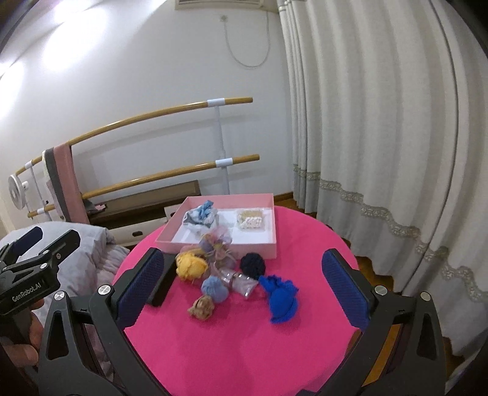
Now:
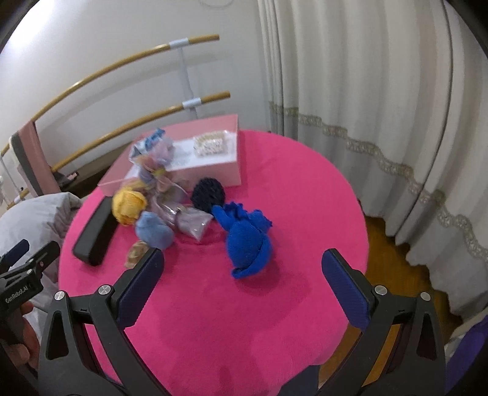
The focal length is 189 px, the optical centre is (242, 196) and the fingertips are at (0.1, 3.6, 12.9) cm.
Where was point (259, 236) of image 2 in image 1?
[290, 297]
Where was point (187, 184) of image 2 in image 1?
[236, 255]
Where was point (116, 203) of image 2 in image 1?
[185, 265]
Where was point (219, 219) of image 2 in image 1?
[263, 285]
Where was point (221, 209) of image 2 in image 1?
[265, 278]
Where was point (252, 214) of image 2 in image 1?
[285, 283]
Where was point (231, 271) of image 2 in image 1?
[270, 319]
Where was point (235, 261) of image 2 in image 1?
[274, 313]
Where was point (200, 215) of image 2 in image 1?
[250, 281]
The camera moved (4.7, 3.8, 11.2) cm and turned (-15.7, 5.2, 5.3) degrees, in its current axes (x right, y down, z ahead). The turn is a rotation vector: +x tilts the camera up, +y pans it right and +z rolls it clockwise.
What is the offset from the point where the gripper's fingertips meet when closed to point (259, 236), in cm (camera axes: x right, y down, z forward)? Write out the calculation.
In image 1: (290, 297)
Lens distortion: too large to triangulate
Depth by eye ≈ 18.8 cm
Right of the camera = (x - centre x) * depth / focal length = (259 - 242) * 18.8 / 189 = 1.7 cm
Down from the camera = (y - centre y) * depth / focal length = (236 - 196) * 18.8 / 189 = 4.0 cm
From the fingertips = (right, down, depth) - fingertips = (1.7, 4.0, 18.8) - (0.1, 3.6, 12.9) = (1.6, 0.4, 5.9) cm
Between the fingers? no
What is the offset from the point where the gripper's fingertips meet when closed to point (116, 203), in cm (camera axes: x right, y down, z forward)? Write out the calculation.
In image 1: (185, 265)
Lens distortion: too large to triangulate
Depth by eye ≈ 21.9 cm
Right of the camera ≈ -17.4 cm
Down from the camera ≈ 0.9 cm
From the fingertips = (right, down, depth) - fingertips = (-17.4, 0.9, 21.9) - (0.1, 3.6, 12.9) = (-17.5, -2.7, 9.0) cm
Between the fingers? no
